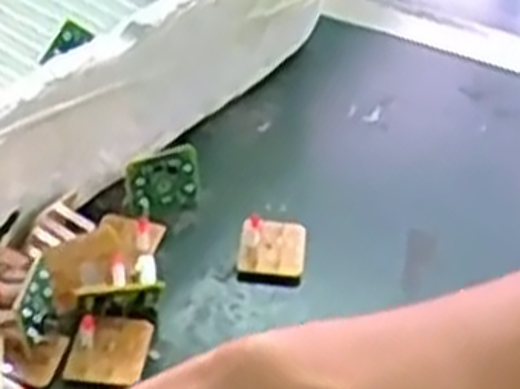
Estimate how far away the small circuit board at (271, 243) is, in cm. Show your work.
Edge pixels: (238, 243), (306, 251)
Physical size ≈ 2.6 cm
Size in pixels = sqrt((306 - 238)^2 + (251 - 243)^2) = 68 px
Focal length ≈ 1170 px
Distance = focal length * physical size / size in pixels = 1170 * 2.6 / 68 = 44.7 cm
